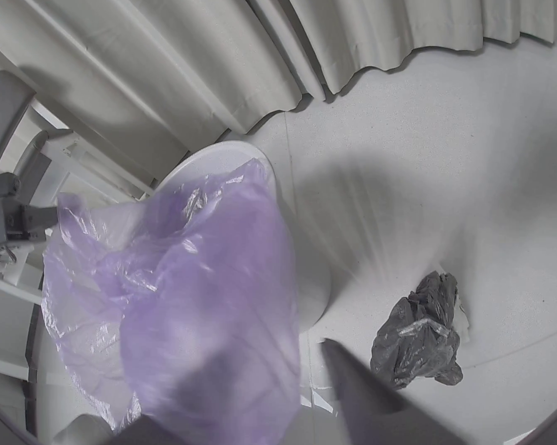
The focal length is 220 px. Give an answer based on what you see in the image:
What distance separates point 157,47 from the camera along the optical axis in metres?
0.485

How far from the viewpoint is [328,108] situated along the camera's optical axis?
0.562m

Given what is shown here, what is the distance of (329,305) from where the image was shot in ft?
1.077

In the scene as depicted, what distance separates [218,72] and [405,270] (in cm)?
65.1

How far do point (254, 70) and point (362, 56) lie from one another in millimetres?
317

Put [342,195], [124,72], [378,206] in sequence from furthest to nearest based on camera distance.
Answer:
[124,72]
[342,195]
[378,206]

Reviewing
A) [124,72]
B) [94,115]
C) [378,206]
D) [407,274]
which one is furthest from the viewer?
[94,115]

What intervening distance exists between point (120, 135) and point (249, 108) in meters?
0.487

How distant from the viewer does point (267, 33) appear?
0.434 m

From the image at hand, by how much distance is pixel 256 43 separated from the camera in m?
0.447

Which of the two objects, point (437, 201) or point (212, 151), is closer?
point (212, 151)

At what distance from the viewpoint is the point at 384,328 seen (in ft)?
0.602

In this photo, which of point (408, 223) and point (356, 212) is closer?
point (408, 223)

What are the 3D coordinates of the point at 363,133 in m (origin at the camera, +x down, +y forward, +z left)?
(-0.207, 0.459, -0.195)

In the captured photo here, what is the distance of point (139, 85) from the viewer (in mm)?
511

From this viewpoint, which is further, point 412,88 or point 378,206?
point 412,88

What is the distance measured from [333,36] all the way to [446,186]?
457mm

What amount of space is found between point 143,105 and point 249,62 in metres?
0.353

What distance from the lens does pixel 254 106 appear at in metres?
0.635

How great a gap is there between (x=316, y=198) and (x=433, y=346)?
1.144ft

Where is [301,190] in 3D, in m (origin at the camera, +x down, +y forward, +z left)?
(-0.070, 0.469, -0.050)

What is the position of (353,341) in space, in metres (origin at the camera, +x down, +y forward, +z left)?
(0.175, 0.282, -0.111)

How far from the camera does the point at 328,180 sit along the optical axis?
17.59 inches
